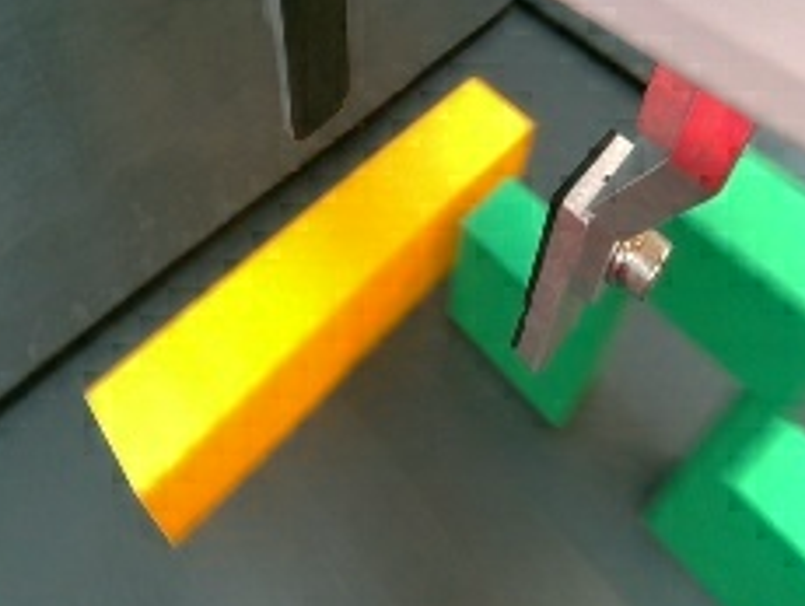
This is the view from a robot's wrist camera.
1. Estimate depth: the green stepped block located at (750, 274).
Approximately 13.2 cm.
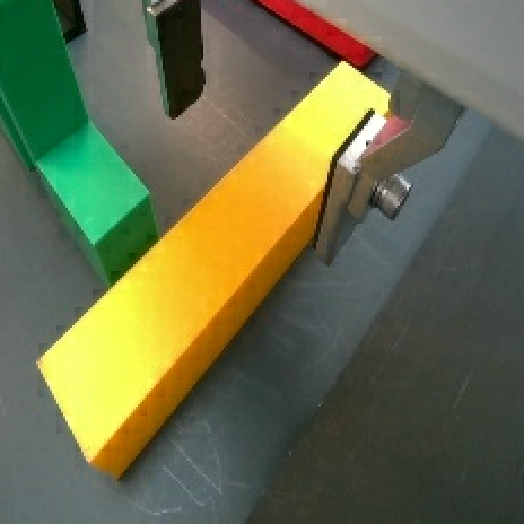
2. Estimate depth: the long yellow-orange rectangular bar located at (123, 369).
Approximately 13.1 cm.
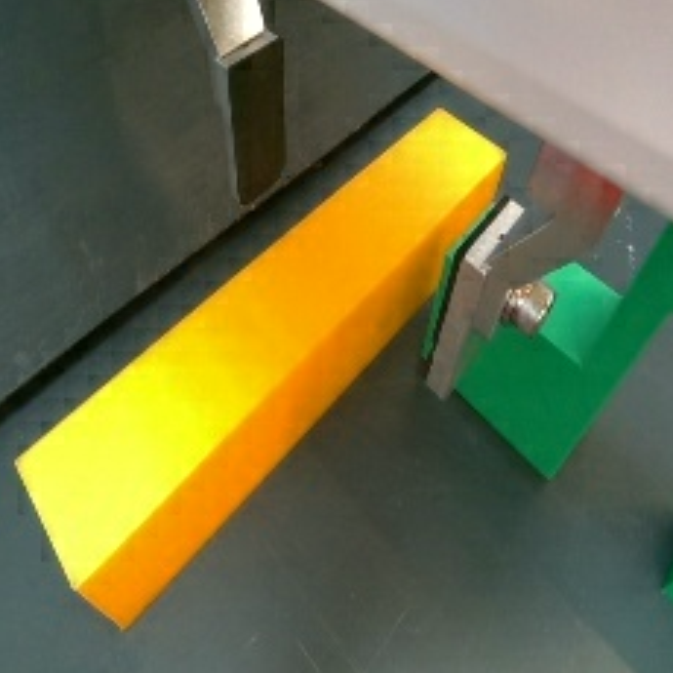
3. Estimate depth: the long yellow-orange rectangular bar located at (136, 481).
Approximately 12.6 cm.
